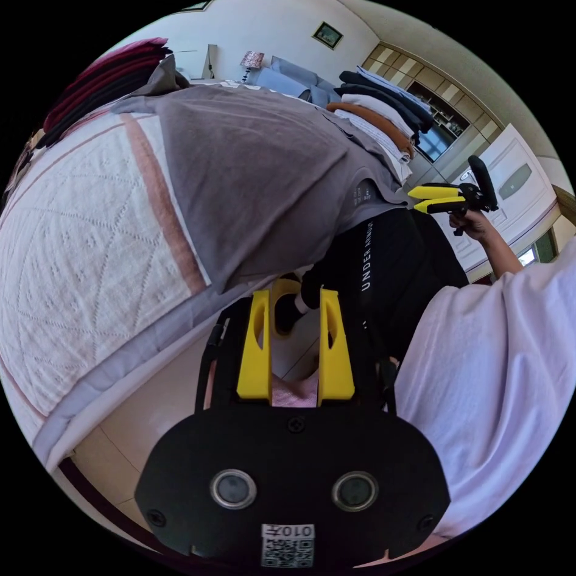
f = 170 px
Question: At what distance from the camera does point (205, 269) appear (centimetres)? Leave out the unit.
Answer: 11.2

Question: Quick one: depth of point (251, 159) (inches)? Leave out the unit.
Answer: 4.4

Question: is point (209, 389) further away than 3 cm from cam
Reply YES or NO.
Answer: YES

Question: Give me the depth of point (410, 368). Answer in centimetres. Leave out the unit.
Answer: 11.5

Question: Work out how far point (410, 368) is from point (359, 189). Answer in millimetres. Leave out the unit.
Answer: 300

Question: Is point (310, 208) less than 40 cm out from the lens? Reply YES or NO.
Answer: YES

